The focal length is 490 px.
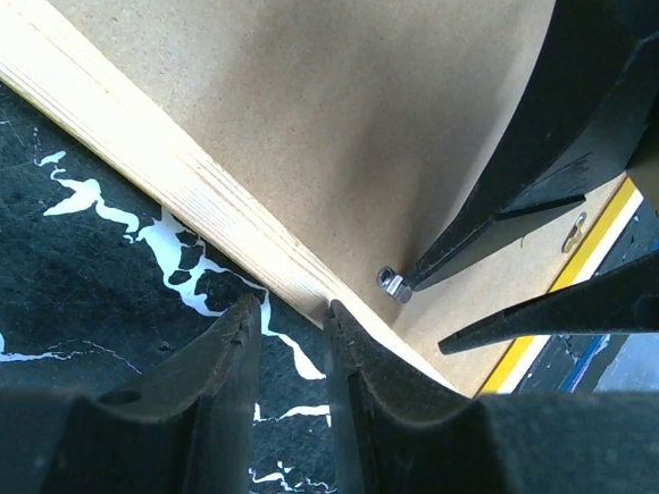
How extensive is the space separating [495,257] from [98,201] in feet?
0.56

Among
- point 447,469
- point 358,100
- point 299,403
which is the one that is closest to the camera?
point 447,469

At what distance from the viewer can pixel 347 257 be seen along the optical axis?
0.16 m

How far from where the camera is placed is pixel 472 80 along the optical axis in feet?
0.56

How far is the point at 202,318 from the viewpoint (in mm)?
147

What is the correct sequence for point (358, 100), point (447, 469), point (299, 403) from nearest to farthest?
1. point (447, 469)
2. point (358, 100)
3. point (299, 403)

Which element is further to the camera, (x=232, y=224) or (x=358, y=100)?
(x=358, y=100)

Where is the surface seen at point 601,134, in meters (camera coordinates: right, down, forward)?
(0.061, -0.025, 0.115)

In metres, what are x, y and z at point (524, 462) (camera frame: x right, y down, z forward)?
(0.012, 0.014, 0.031)

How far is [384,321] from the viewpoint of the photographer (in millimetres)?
188

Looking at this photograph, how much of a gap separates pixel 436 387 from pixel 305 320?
9.7 centimetres

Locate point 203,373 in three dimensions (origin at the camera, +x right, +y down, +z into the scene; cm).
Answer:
(-2.2, 2.2, 8.5)

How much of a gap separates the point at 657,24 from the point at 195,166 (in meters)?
0.09

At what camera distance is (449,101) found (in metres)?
0.17

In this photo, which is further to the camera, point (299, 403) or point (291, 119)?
point (299, 403)

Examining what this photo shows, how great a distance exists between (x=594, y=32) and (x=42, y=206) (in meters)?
0.12

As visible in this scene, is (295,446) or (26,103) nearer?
(26,103)

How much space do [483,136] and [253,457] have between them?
14.7 centimetres

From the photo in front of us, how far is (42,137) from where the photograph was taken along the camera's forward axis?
0.10 m

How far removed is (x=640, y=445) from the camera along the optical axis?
3.3 centimetres

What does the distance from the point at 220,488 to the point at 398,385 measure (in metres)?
0.03

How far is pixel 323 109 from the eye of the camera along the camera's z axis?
0.14 metres

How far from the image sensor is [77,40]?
90 millimetres
